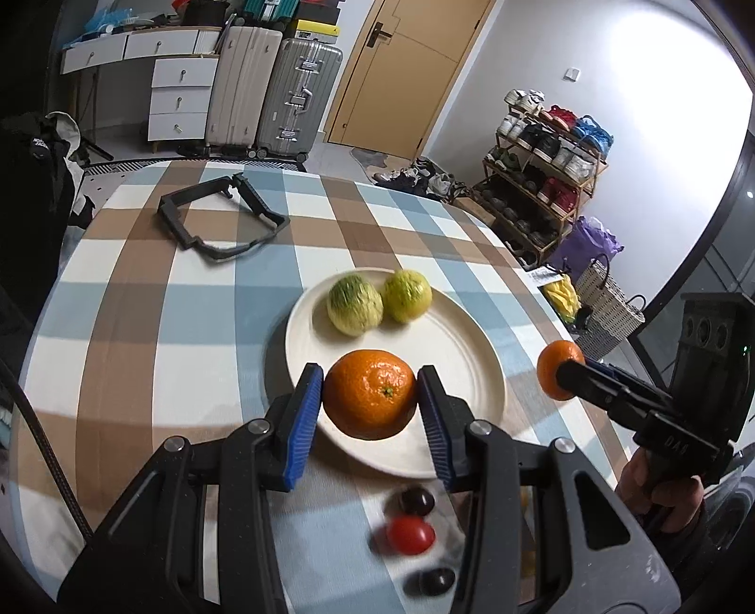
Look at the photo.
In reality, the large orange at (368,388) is 37 millimetres wide.
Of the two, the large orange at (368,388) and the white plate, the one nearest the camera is the large orange.
